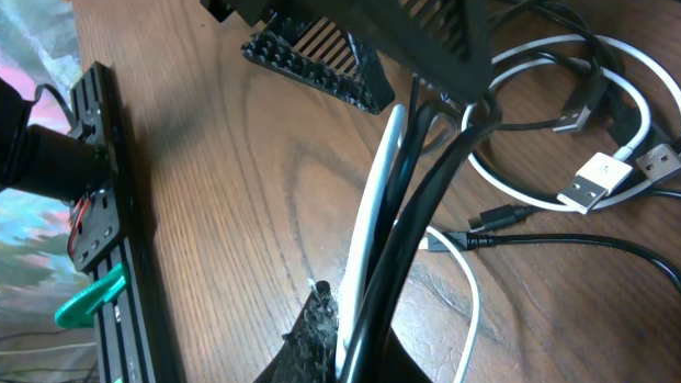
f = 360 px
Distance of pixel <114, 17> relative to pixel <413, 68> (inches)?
24.1 inches.
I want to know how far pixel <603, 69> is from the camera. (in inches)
7.0 inches.
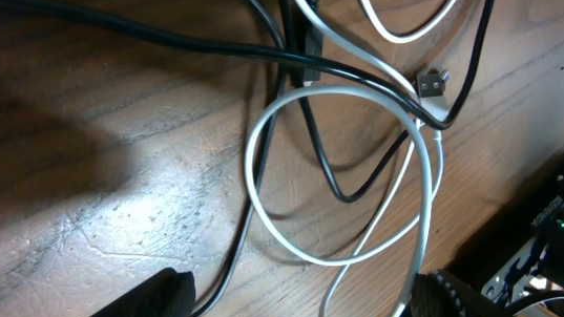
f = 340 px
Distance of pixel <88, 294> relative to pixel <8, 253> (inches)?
1.2 inches.
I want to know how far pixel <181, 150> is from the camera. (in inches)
4.9 inches.
